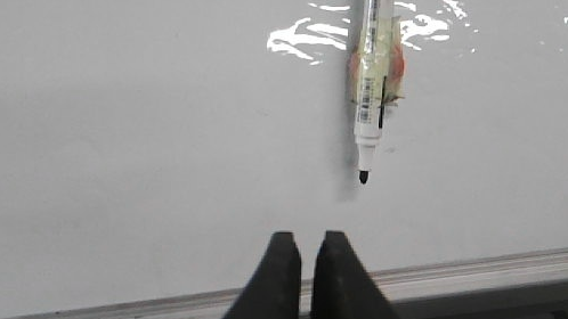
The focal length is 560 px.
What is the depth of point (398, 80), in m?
0.30
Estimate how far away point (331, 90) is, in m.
0.30
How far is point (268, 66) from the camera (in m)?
0.30
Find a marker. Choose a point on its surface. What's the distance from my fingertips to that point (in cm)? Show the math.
Where the fingertips would meet: at (306, 272), depth ≈ 11.6 cm
Marker: at (374, 45), depth ≈ 28.0 cm
Ahead = object depth - fingertip depth = 28.0 - 11.6 = 16.4 cm
Right of the fingertips ≈ 3.3 cm
Down from the fingertips ≈ -6.7 cm
Distance = sqrt(ahead^2 + right^2 + down^2) = sqrt(16.4^2 + 3.3^2 + (-6.7)^2) = 18.0 cm
